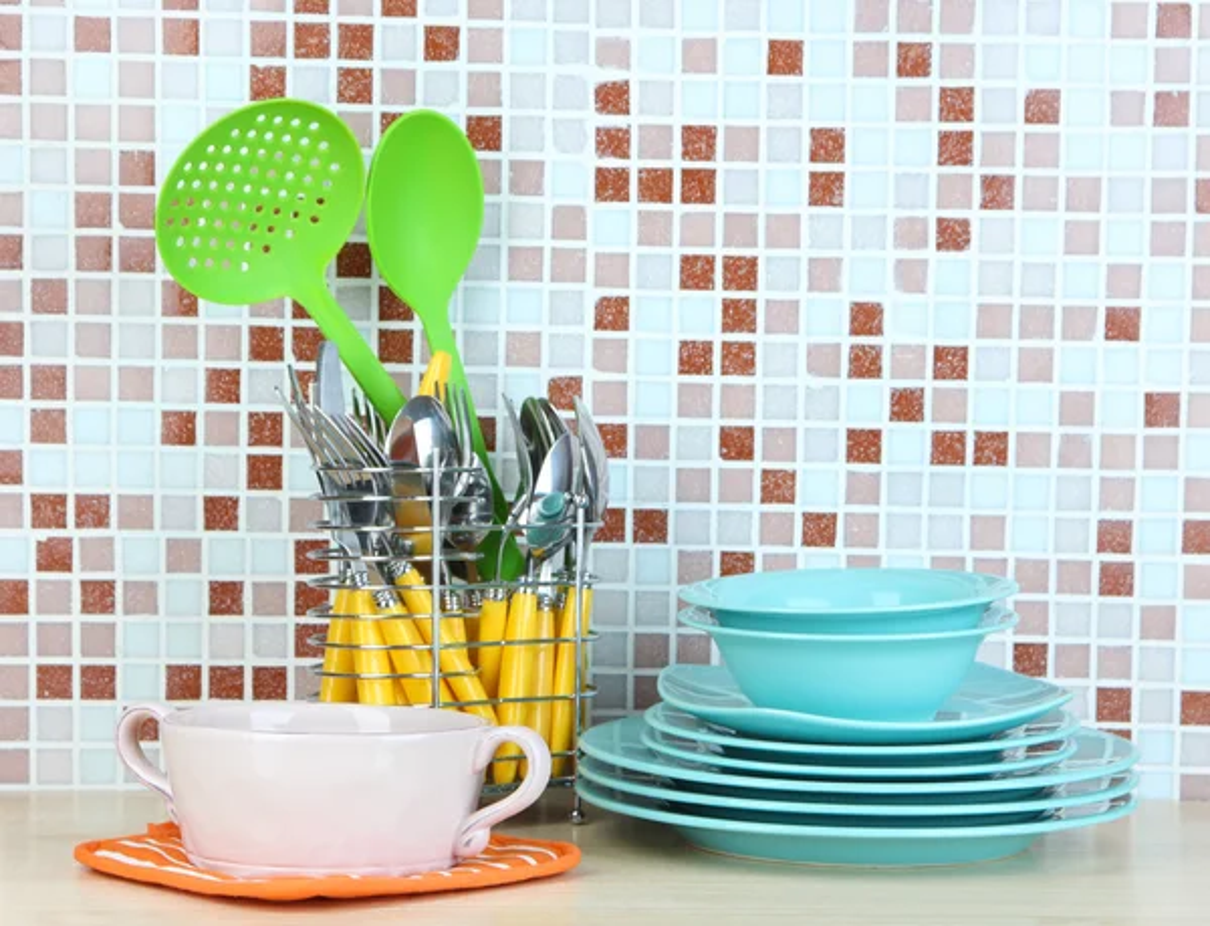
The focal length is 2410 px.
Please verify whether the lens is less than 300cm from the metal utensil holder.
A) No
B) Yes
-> B
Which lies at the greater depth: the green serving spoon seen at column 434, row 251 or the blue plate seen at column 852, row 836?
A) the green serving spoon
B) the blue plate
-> A
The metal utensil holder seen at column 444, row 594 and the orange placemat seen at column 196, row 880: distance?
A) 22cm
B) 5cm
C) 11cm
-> A
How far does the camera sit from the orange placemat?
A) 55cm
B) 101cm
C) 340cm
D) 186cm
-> B
